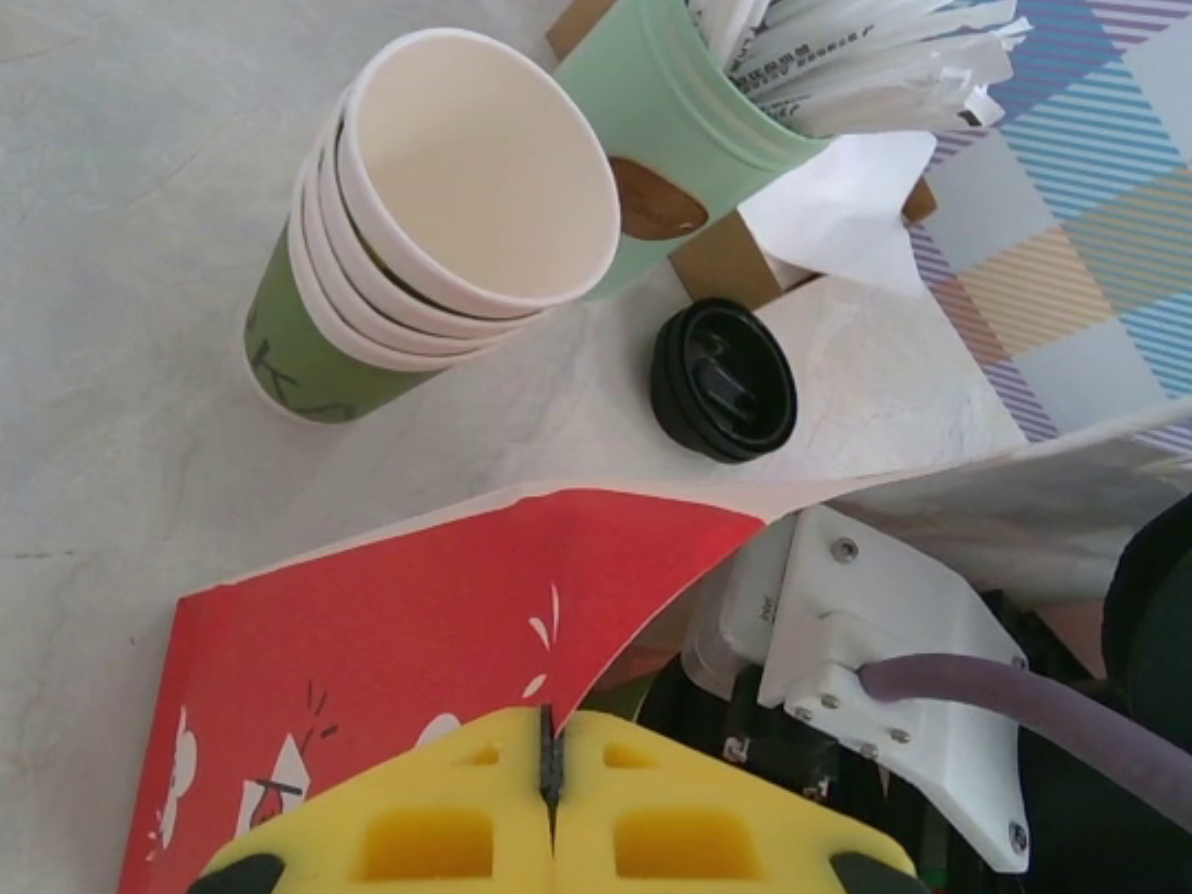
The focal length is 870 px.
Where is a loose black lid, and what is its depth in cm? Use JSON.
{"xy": [722, 380], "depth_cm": 47.8}
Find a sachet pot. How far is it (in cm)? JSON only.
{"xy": [705, 111], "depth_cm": 33.6}
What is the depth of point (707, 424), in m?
0.447
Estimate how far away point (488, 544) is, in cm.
13.7
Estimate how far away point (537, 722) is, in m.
0.085
